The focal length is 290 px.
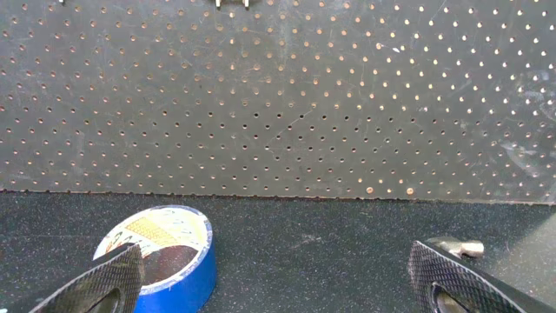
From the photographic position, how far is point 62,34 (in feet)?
0.953

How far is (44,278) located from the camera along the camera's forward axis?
252 millimetres

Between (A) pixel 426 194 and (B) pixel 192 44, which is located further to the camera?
(A) pixel 426 194

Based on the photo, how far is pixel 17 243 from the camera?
28.5 centimetres

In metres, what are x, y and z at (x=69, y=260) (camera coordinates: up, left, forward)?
(-0.096, 0.197, 0.269)

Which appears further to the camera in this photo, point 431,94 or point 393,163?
point 393,163

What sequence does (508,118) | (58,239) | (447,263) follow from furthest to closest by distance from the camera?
1. (508,118)
2. (58,239)
3. (447,263)

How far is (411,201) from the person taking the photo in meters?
0.358

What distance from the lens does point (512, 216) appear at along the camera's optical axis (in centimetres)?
34.1

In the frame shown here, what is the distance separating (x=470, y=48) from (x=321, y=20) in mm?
161

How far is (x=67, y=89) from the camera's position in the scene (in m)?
0.310

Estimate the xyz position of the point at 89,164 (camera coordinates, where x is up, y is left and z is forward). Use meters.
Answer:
(-0.007, 0.225, 0.342)

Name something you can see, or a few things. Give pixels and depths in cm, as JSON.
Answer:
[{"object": "tape roll", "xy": [161, 256], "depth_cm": 27.7}]

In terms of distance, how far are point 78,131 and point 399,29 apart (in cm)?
37.0

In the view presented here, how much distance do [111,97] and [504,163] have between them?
465 mm

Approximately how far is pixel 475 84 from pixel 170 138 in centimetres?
34.6

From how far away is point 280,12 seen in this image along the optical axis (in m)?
0.282

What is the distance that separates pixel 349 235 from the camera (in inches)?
12.11
